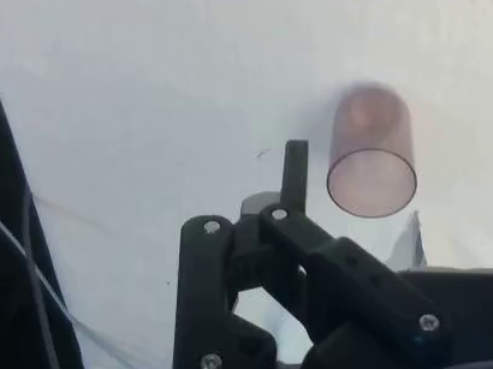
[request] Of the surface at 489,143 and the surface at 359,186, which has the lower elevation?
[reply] surface at 489,143
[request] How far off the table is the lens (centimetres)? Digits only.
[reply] 52.0
